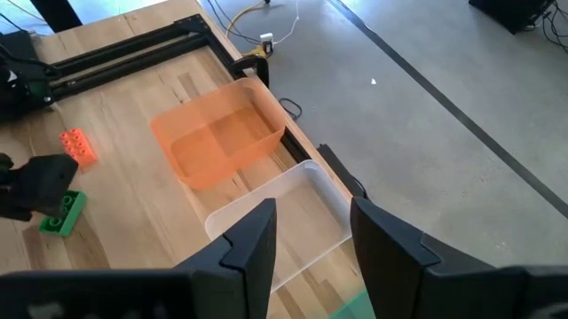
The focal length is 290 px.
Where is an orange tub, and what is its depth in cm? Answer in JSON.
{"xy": [222, 131], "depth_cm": 51.7}
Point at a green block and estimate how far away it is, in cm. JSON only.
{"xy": [58, 226], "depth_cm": 40.1}
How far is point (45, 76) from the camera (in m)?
0.51
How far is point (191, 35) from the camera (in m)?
0.61
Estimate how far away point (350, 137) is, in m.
1.58
